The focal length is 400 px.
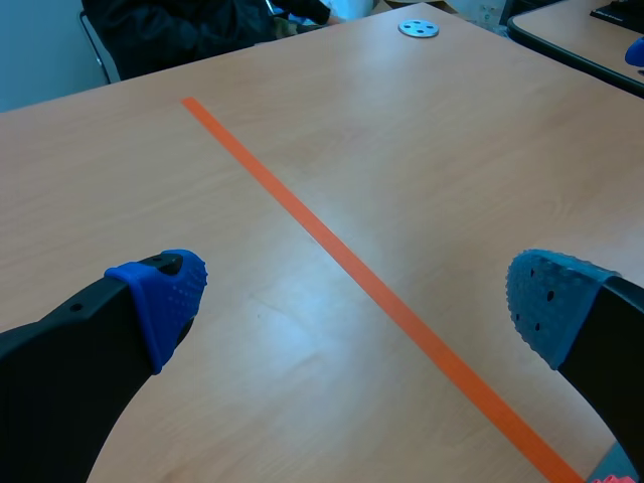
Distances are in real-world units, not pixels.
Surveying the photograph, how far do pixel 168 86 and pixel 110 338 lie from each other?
1.783 feet

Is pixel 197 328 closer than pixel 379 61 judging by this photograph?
Yes

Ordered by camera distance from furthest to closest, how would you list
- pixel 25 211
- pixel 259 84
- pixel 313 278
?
1. pixel 259 84
2. pixel 25 211
3. pixel 313 278

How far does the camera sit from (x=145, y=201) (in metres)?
0.401

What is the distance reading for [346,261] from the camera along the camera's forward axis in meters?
0.368

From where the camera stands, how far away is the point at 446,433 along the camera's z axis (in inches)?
10.98

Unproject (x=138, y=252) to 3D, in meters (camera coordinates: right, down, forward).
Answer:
(-0.172, 0.003, 0.362)

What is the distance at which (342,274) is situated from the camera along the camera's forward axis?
0.359m

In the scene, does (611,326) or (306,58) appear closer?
(611,326)

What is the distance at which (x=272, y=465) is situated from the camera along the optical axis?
0.261m

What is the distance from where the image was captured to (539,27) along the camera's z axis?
0.749m

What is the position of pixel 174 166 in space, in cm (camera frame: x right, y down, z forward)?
(-16.7, -9.1, 43.6)

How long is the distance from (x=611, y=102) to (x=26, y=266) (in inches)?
29.52

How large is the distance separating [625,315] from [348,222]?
0.329 meters

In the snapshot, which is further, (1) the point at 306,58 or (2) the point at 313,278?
(1) the point at 306,58

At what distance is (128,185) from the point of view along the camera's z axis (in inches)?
16.31

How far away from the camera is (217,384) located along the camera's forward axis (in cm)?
29.2

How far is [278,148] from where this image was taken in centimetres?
46.4

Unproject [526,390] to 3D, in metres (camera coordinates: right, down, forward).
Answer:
(0.154, 0.109, 0.300)

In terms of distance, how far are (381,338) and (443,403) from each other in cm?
6.6

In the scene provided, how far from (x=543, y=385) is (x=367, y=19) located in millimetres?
656

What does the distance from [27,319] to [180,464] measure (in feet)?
0.583

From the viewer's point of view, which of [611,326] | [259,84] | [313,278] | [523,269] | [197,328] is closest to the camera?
[611,326]
